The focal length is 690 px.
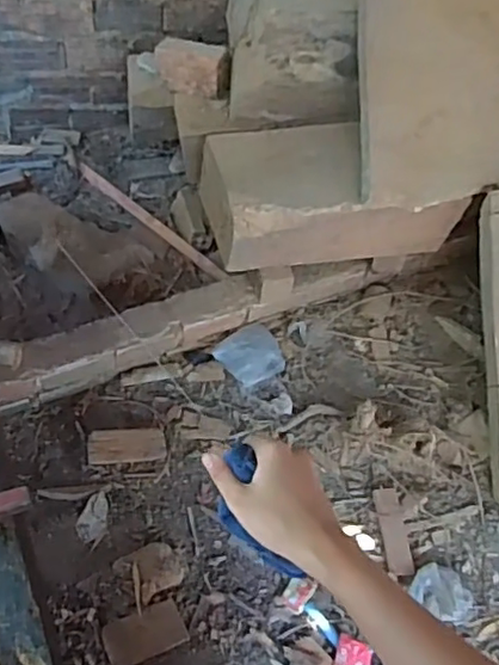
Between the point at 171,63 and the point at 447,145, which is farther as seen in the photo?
the point at 171,63

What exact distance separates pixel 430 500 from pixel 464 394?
30.0cm

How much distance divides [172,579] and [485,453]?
2.636 ft

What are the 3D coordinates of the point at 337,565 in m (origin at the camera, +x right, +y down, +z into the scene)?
(0.061, 0.167, 0.476)

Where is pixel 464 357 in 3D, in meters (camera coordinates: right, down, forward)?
(0.553, 0.079, 1.857)

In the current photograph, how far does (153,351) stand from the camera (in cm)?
166.7

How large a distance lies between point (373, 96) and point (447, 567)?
3.406 ft

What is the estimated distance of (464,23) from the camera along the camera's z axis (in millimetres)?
1585

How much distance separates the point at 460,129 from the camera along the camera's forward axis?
1.60 meters

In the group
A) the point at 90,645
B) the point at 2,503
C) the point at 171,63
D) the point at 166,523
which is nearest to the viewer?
the point at 2,503

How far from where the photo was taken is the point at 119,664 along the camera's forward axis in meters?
1.33

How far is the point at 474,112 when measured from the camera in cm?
160.1

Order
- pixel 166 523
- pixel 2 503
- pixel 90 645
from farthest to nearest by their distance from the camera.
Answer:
pixel 166 523 > pixel 90 645 > pixel 2 503

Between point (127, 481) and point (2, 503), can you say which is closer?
point (2, 503)

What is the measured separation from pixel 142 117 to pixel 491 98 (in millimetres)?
880

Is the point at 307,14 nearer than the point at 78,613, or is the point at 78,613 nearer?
the point at 78,613

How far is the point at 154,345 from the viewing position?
1666 mm

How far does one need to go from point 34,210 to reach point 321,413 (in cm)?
92.3

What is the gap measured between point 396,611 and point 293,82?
1.45 m

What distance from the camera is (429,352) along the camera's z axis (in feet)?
6.09

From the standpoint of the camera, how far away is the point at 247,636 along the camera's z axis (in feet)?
4.62

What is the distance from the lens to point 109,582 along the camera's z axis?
4.579ft

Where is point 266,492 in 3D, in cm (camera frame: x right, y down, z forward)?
(1.2, 12.2, 50.5)
